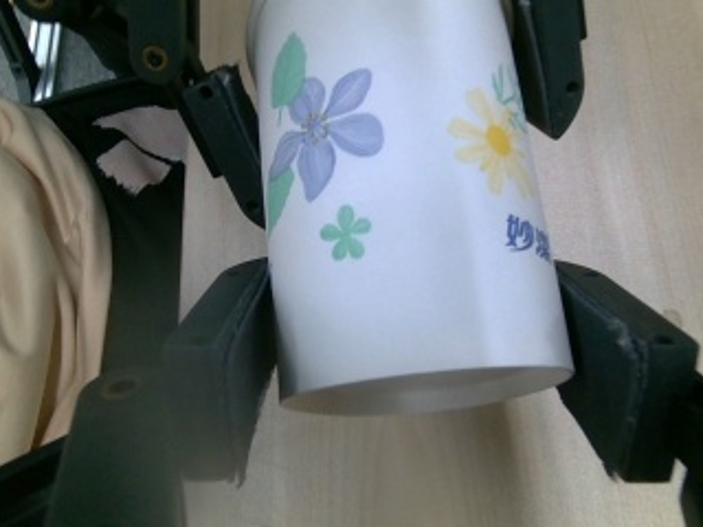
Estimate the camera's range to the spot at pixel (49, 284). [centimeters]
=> approx. 21.5 cm
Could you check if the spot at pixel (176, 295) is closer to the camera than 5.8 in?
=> no
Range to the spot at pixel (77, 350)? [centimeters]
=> approx. 22.1 cm
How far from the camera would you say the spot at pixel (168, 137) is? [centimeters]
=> approx. 29.9 cm
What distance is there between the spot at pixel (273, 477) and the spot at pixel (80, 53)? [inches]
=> approx. 52.5 in
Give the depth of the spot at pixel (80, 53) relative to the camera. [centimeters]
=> approx. 116.5 cm
